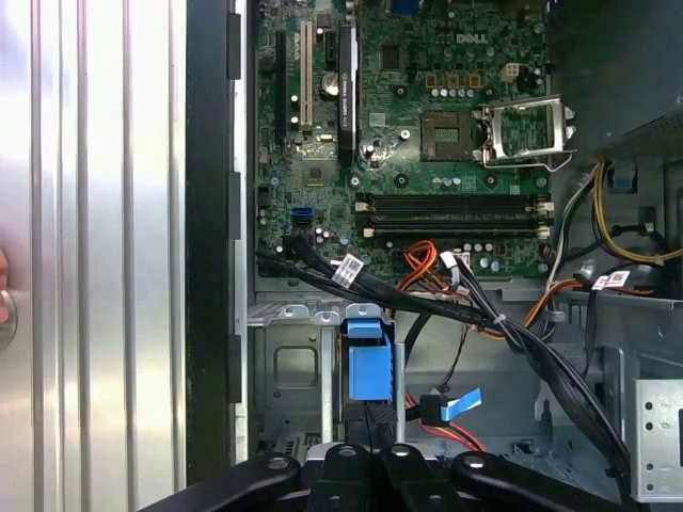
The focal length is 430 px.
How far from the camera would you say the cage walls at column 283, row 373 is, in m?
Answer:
0.361m
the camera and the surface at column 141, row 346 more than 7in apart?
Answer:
Yes
